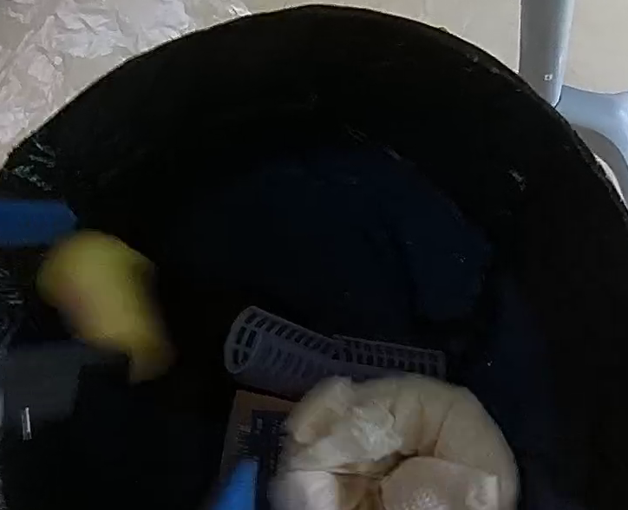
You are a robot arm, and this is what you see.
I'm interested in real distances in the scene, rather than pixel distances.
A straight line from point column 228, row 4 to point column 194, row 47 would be 0.376 meters long.
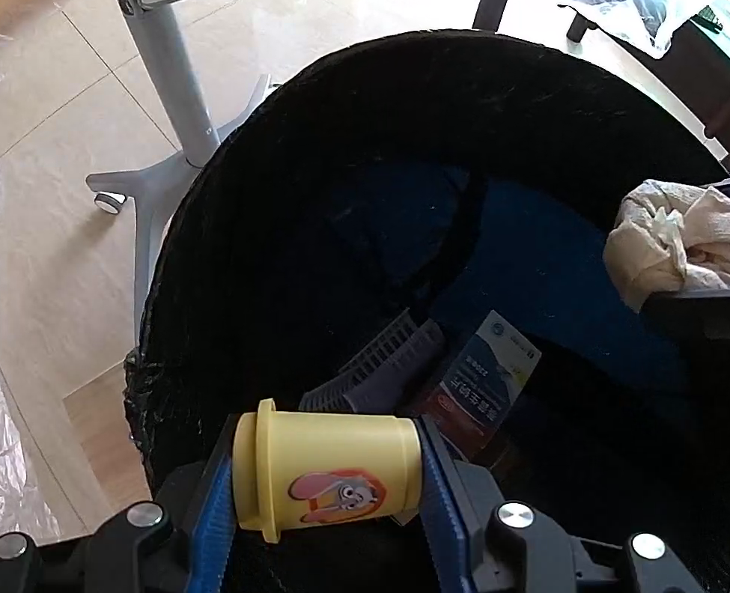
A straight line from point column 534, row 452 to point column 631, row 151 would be 0.174 meters long.
